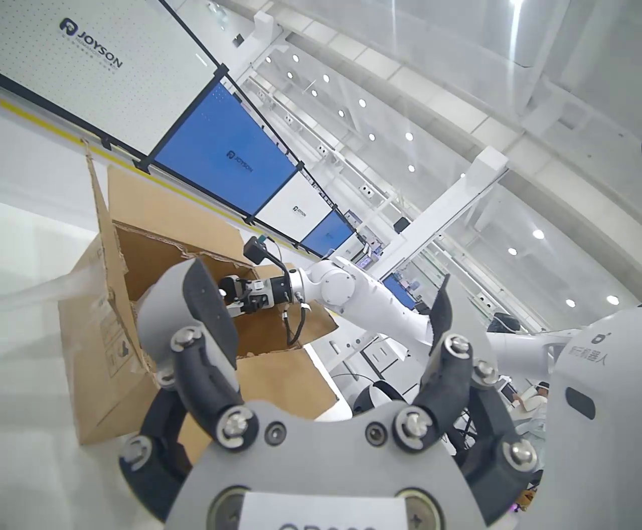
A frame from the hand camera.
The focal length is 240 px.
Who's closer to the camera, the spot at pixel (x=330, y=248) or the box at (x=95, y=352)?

The box at (x=95, y=352).

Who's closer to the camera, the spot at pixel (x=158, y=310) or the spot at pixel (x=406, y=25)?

The spot at pixel (x=158, y=310).

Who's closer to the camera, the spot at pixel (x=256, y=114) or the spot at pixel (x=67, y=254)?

The spot at pixel (x=67, y=254).

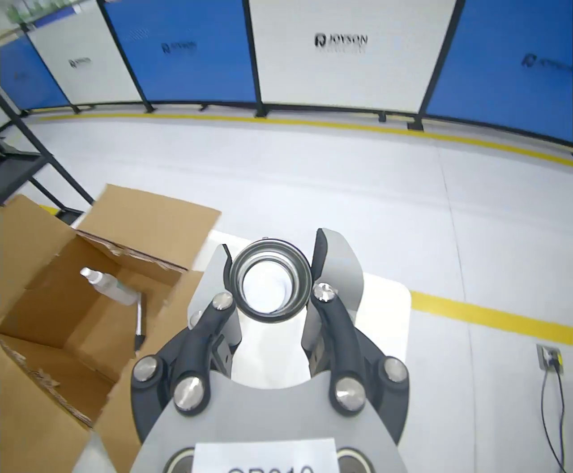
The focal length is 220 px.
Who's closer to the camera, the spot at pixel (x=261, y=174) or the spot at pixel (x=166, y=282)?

The spot at pixel (x=166, y=282).

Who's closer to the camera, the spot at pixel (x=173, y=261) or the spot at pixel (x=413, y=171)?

The spot at pixel (x=173, y=261).

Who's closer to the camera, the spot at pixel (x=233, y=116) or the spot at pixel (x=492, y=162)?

The spot at pixel (x=492, y=162).

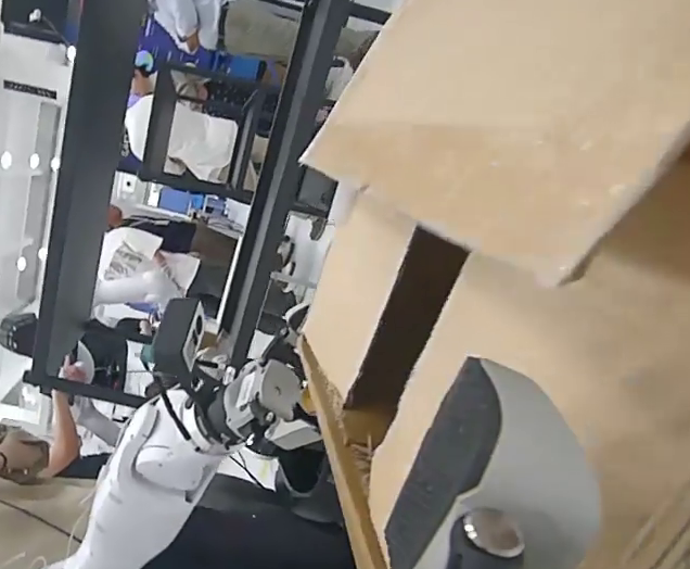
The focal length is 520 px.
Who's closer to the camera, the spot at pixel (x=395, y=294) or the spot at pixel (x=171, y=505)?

The spot at pixel (x=395, y=294).

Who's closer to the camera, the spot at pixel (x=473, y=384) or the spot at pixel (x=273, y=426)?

The spot at pixel (x=473, y=384).

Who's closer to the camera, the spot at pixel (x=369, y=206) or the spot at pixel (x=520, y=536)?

The spot at pixel (x=520, y=536).

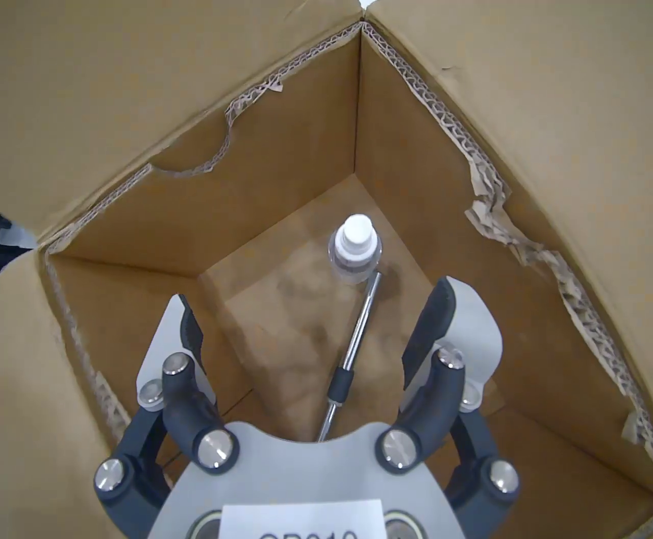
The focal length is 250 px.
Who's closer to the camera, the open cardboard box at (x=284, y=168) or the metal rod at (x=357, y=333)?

The open cardboard box.

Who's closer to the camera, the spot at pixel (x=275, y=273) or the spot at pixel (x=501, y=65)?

The spot at pixel (x=501, y=65).

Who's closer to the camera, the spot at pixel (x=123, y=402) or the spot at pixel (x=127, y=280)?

The spot at pixel (x=123, y=402).

